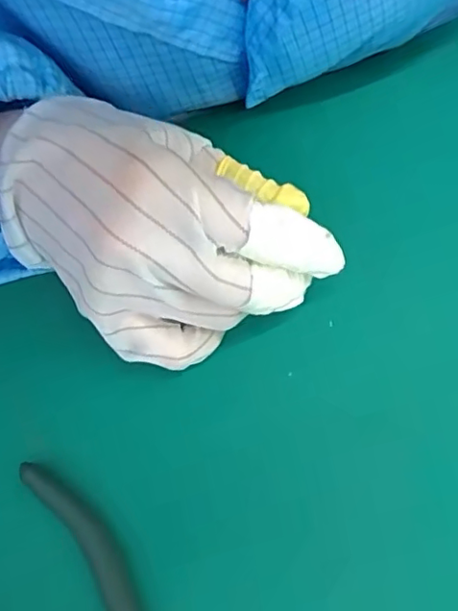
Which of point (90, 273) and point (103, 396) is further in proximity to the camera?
point (103, 396)

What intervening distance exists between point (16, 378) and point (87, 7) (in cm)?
49.7

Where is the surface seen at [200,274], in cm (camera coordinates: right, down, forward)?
(-1.0, -1.0, 19.7)

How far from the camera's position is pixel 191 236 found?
0.631 ft

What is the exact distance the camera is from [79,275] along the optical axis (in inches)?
8.42

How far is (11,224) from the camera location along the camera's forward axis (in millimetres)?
233

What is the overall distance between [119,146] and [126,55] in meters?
0.078

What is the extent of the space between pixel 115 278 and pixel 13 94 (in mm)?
93

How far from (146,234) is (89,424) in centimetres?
52.7

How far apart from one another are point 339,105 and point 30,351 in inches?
19.04

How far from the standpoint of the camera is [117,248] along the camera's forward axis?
19.2 cm

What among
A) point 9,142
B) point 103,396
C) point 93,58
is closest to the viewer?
point 9,142

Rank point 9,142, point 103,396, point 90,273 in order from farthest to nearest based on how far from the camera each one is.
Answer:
point 103,396 > point 9,142 > point 90,273

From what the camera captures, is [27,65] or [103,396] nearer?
[27,65]

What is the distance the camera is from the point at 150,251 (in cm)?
19.3

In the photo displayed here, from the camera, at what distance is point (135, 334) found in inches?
8.67

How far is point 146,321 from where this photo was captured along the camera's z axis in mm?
222

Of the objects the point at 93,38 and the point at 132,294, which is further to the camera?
the point at 93,38

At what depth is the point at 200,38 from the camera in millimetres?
243

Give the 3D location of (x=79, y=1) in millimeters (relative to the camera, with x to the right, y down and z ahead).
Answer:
(-56, -114, 225)

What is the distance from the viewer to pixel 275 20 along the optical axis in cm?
22.1

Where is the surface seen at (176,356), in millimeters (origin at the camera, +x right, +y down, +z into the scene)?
(-20, 20, 222)
